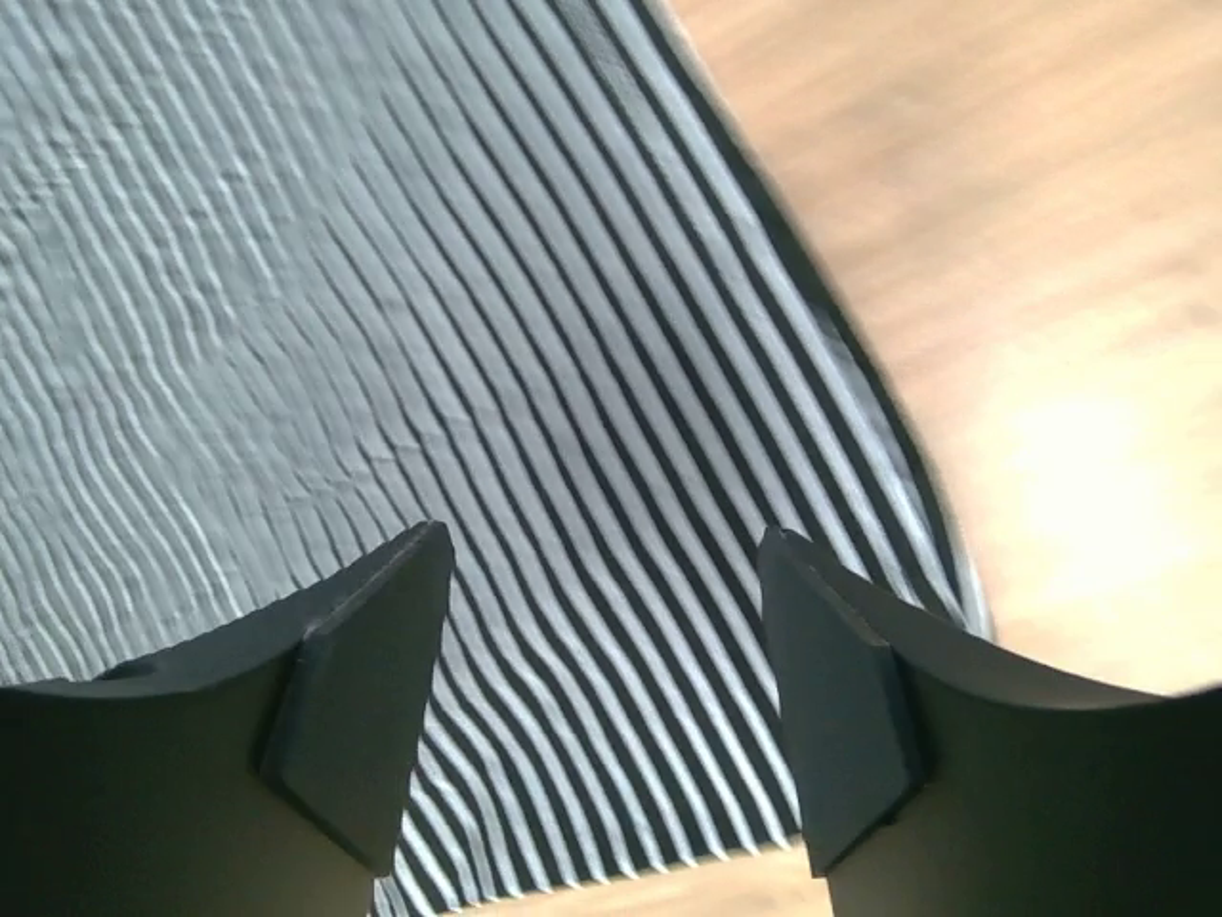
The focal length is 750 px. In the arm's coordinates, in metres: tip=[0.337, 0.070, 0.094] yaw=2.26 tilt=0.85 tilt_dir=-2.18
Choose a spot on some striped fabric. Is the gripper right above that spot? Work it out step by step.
Striped fabric: at (358, 268)
Going straight down, the gripper lands at: (682, 502)
Error right in the image ≈ -0.109 m
Error up in the image ≈ 0.074 m
Image right, in the arm's axes = (cos(yaw), sin(yaw)) = (cos(2.26), sin(2.26)) = (-0.636, 0.772)
Image up, in the arm's axes = (-sin(yaw), cos(yaw)) = (-0.772, -0.636)
Move = error right × image right + error up × image up = -0.109 × (-0.636, 0.772) + 0.074 × (-0.772, -0.636) = (0.012, -0.131) m
New position = tip + move = (0.337, 0.070) + (0.012, -0.131) = (0.349, -0.061) m
Length of the move = √(0.012² + (-0.131)²) = 0.132 m
Lined up (within 0.02 m)? 0.132 ≥ 0.02, so no
